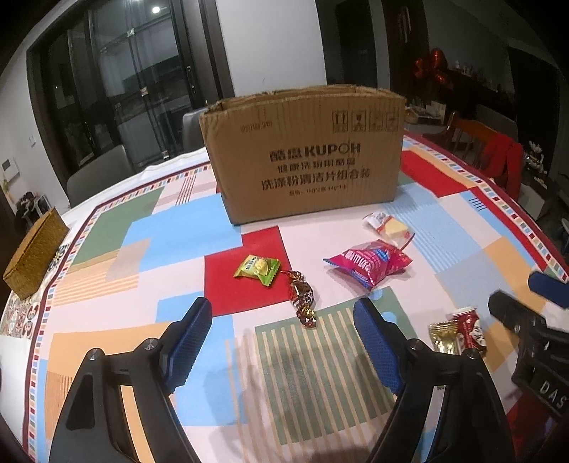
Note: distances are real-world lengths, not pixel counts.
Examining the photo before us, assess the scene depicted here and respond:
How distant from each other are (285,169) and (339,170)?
0.208ft

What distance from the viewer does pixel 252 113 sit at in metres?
0.19

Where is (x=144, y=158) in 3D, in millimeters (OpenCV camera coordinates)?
(-1015, -618, 1302)

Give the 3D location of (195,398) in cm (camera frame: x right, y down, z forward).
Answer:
(-7.2, 13.0, 13.8)

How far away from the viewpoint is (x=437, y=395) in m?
0.11

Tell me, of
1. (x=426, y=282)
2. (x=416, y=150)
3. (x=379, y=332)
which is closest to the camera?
(x=379, y=332)

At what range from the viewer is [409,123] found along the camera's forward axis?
1.72 metres

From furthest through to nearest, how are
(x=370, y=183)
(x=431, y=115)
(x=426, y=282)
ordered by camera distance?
1. (x=431, y=115)
2. (x=370, y=183)
3. (x=426, y=282)

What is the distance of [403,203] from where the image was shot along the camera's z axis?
0.28 meters

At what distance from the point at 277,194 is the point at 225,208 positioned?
68 mm

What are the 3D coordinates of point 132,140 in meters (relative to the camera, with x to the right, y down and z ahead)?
(-1.076, -0.728, 1.177)

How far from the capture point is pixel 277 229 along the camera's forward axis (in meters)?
0.27

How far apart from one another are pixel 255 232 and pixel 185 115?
0.81m

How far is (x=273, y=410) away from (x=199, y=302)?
0.342 ft

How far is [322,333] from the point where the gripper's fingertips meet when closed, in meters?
0.07

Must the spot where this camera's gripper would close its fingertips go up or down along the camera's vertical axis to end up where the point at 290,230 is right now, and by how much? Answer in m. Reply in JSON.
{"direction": "up", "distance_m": 0.049}

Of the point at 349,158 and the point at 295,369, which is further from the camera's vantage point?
the point at 349,158

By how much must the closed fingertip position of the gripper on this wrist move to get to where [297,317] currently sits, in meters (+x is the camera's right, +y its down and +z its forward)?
(0.014, 0.032, 0.055)

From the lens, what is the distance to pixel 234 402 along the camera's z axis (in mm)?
136

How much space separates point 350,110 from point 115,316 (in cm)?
36.0

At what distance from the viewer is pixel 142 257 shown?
27.3 cm

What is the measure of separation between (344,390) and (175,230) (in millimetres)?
301

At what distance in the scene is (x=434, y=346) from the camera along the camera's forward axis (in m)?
0.14

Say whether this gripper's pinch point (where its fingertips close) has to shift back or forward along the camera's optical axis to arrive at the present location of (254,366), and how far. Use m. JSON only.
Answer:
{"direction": "forward", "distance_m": 0.027}

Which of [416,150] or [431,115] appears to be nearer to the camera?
[416,150]

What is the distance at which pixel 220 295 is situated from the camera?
21.2cm

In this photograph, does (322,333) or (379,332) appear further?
(322,333)
